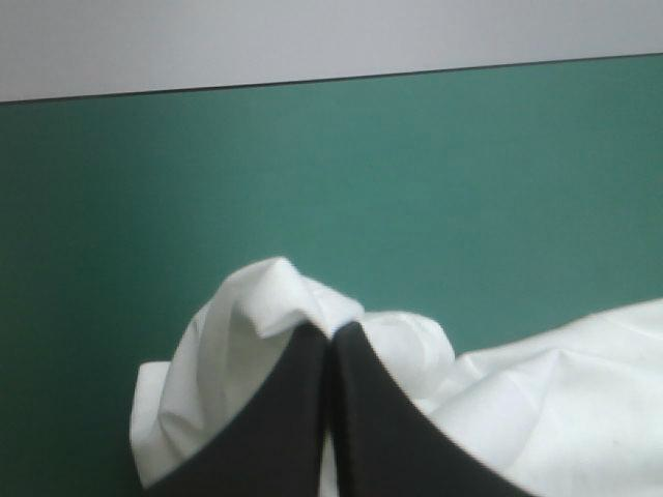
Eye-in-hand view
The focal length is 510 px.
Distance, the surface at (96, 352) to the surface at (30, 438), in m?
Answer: about 0.04 m
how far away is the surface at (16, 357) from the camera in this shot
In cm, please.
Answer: about 21 cm
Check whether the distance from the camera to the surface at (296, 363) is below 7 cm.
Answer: nope
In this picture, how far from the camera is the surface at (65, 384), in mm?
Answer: about 212 mm
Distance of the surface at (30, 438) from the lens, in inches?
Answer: about 8 in
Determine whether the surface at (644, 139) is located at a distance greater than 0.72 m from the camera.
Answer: nope
